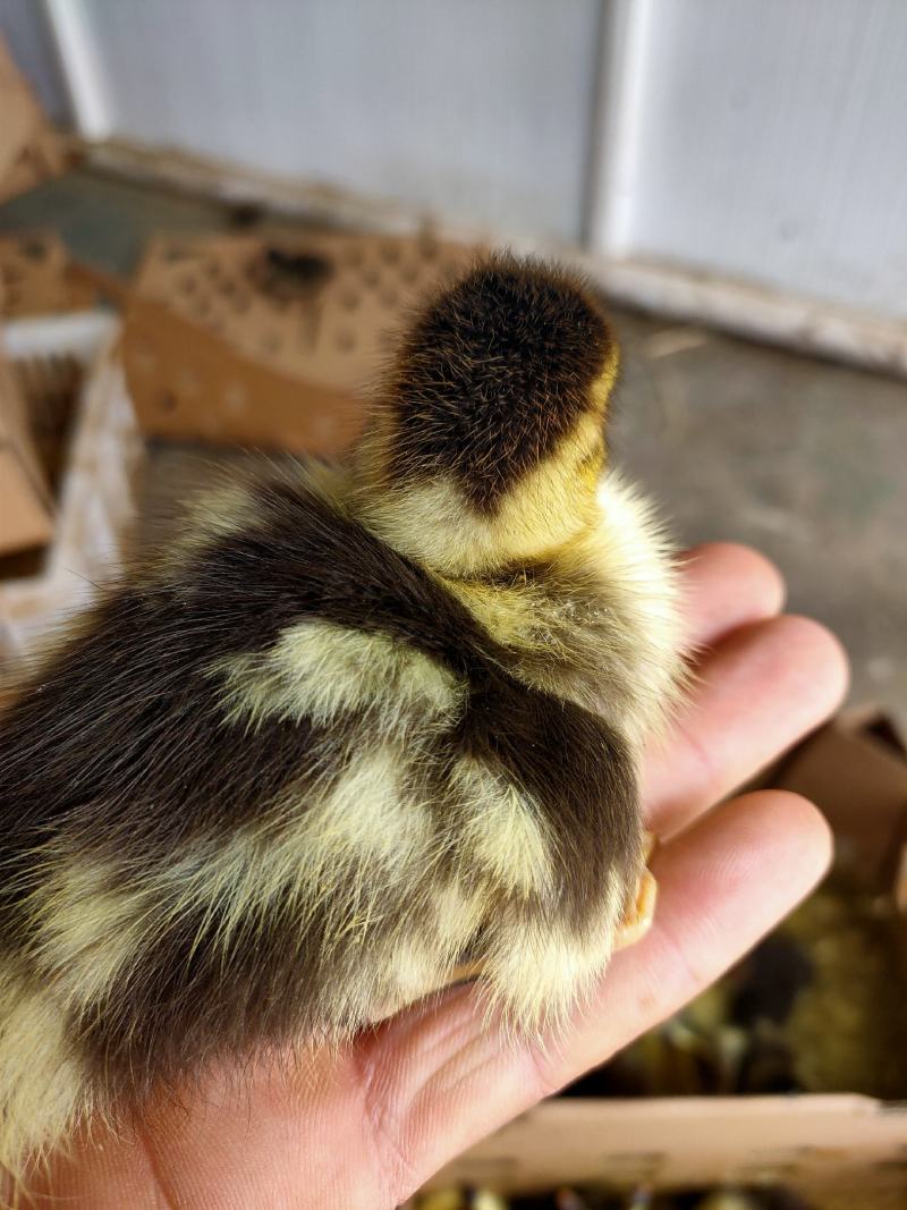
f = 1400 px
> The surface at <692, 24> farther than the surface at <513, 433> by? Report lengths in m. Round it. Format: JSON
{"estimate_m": 0.59}
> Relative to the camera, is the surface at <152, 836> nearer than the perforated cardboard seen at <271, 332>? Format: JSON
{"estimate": true}
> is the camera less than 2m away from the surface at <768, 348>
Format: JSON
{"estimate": true}
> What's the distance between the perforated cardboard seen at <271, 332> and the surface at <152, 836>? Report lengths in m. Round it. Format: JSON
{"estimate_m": 0.57}
